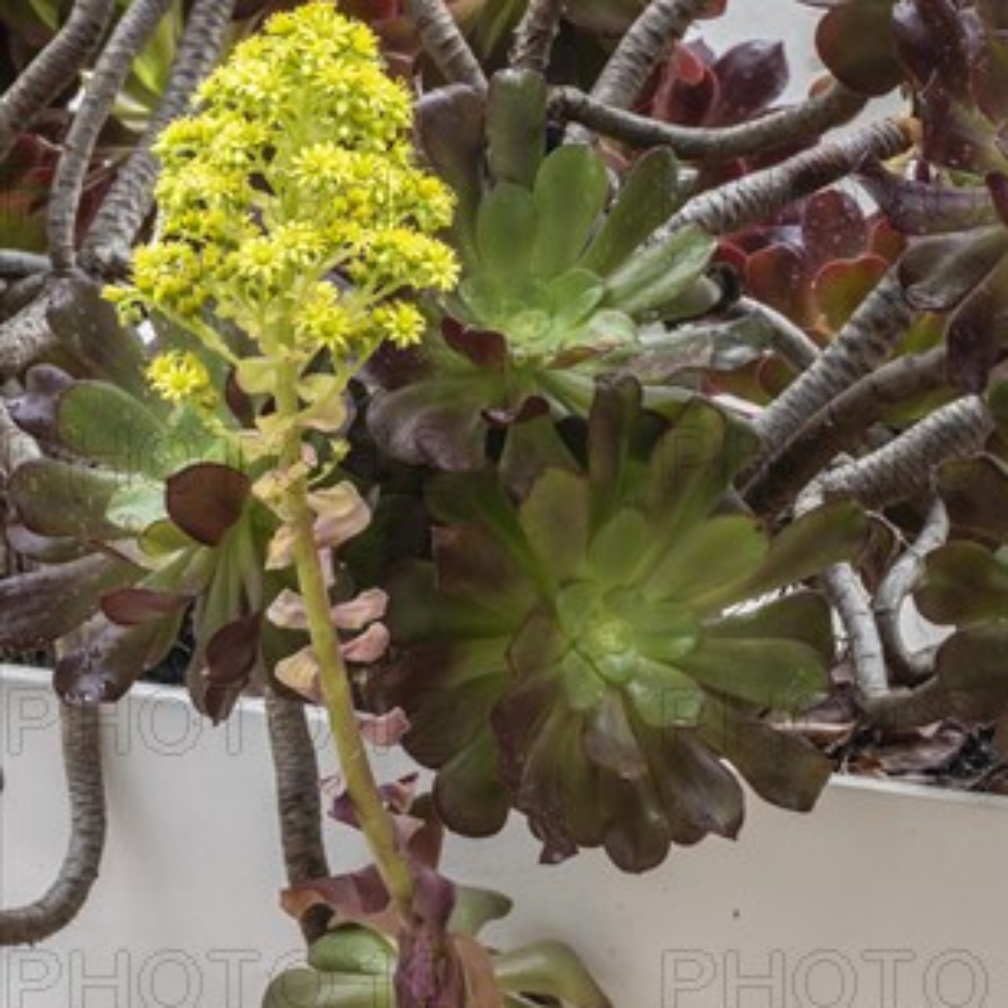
**how wide would u say the yellow flower cluster located at (292, 204) is
Measure in millimetres. Leave out the unit.**
135

**Depth of the yellow flower cluster located at (292, 204) from the viewer (millimetres)? Leave out the unit.**
1052

**So how far away from us is the green fleshy leaf located at (636, 211) in this picture (millimetres)? Leave out the unit.**
1180

